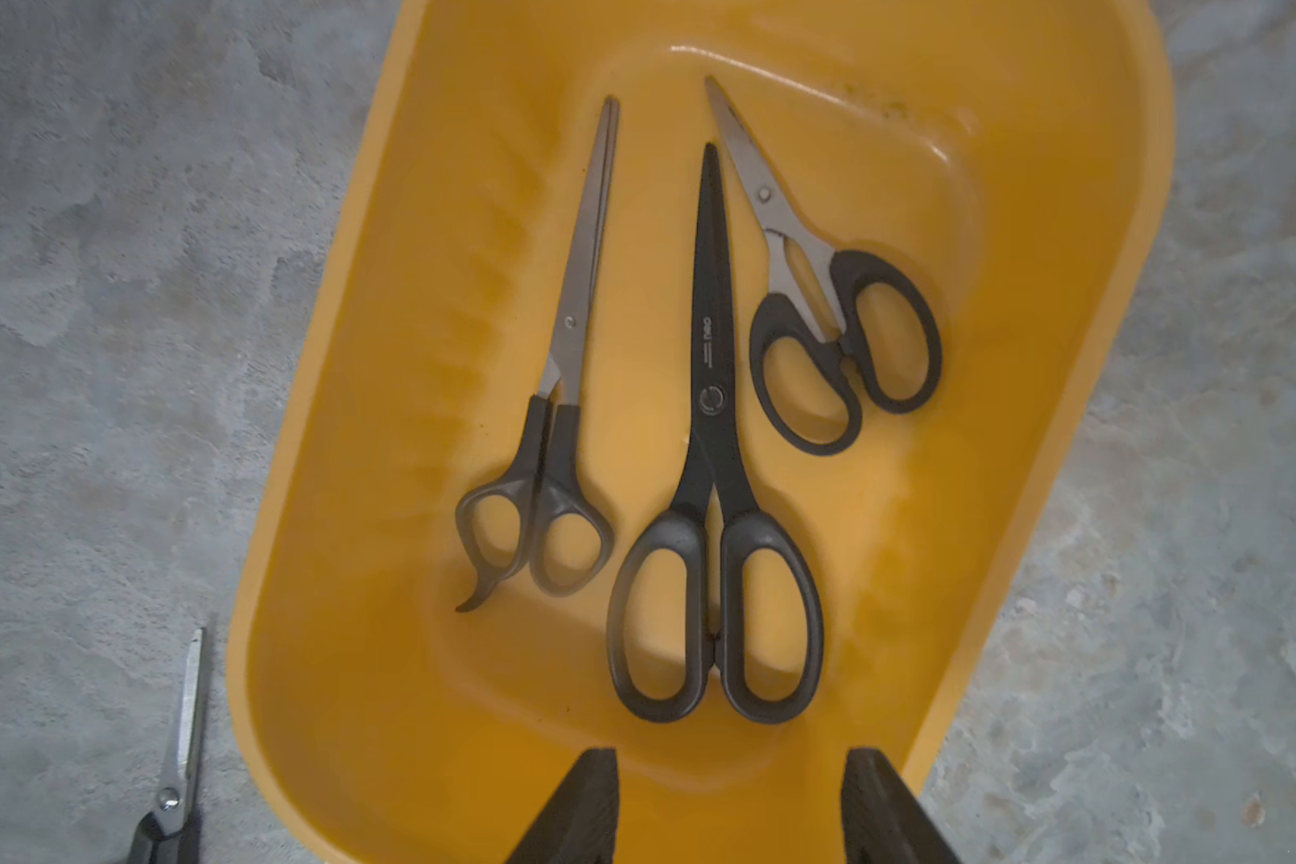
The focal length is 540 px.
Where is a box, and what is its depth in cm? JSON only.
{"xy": [354, 370], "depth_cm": 13.7}
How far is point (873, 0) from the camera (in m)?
0.14
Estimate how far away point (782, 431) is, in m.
0.18
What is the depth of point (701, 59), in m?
0.17
